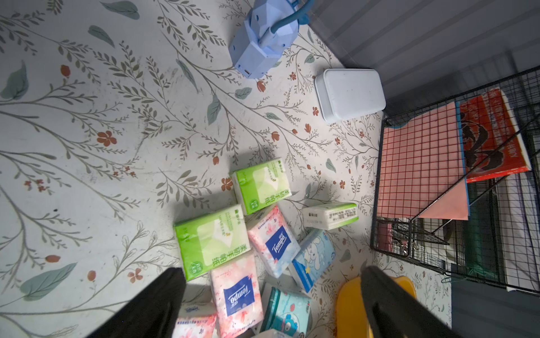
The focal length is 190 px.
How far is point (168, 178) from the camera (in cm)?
21.0
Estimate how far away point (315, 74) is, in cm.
36.5
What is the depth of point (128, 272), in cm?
18.2
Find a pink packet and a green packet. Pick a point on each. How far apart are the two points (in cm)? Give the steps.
Pink packet: at (235, 283), depth: about 20.7 cm
Green packet: at (212, 236), depth: about 20.0 cm
Offset across the image: about 5.5 cm
Depth offset = 20.7 - 20.0 = 0.7 cm
Distance = sqrt(offset across the image^2 + depth offset^2) = sqrt(5.5^2 + 0.7^2) = 5.5 cm
